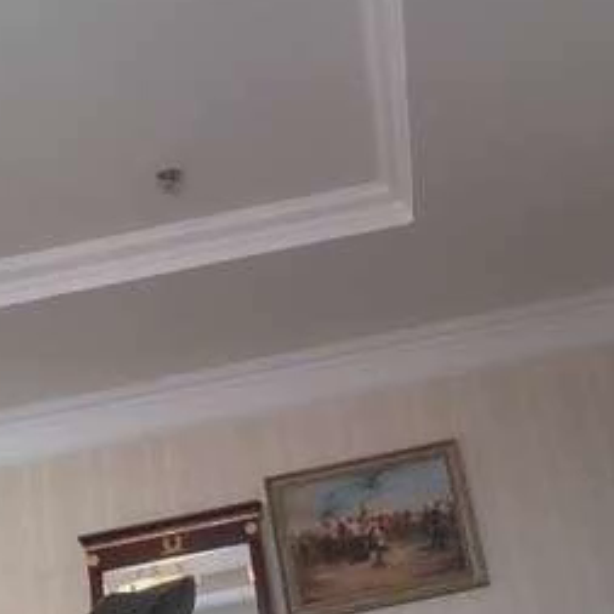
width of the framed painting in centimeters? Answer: 79 cm
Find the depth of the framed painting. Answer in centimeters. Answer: 379 cm
